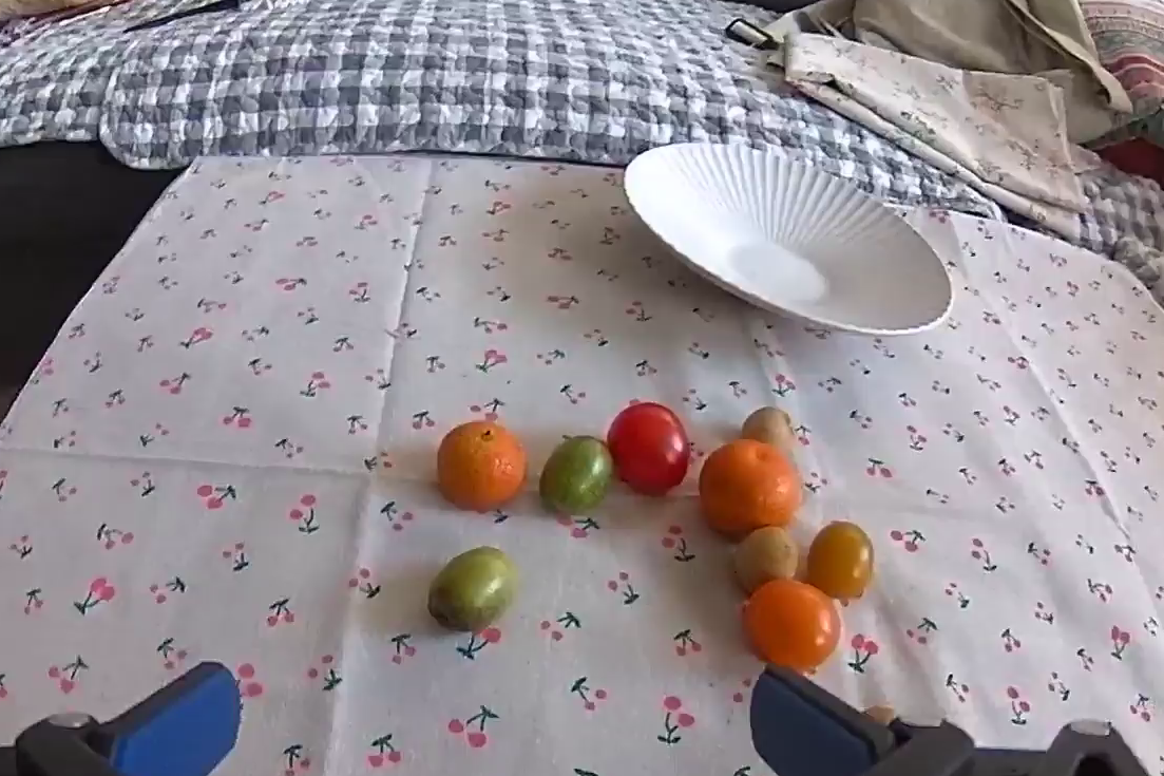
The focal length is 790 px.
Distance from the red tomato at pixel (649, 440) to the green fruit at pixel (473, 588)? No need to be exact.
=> Approx. 10 centimetres
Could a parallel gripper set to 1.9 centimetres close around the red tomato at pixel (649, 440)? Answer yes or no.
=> No
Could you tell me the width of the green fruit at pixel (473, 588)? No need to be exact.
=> Approx. 3 centimetres
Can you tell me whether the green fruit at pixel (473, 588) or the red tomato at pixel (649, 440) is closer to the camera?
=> The green fruit
